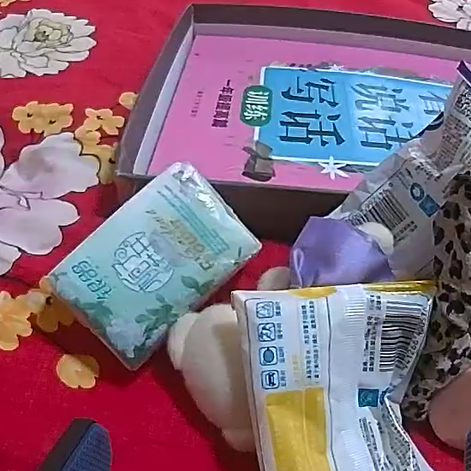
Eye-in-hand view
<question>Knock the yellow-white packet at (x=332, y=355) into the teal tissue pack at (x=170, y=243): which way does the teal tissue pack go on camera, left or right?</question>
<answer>left</answer>
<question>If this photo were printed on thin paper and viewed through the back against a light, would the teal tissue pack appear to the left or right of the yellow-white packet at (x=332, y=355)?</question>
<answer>right</answer>
